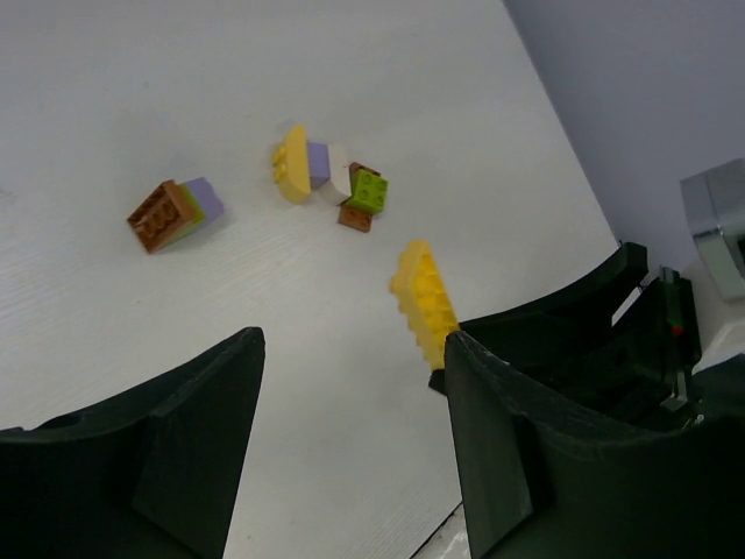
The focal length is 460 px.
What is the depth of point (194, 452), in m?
0.093
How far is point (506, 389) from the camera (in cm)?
9.3
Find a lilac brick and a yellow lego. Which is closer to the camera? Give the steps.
Lilac brick: pixel (319, 165), depth ≈ 39.8 cm
Yellow lego: pixel (417, 285), depth ≈ 22.8 cm
Comparison: 22.8 < 39.8
Answer: yellow lego
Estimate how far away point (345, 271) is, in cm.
43.2
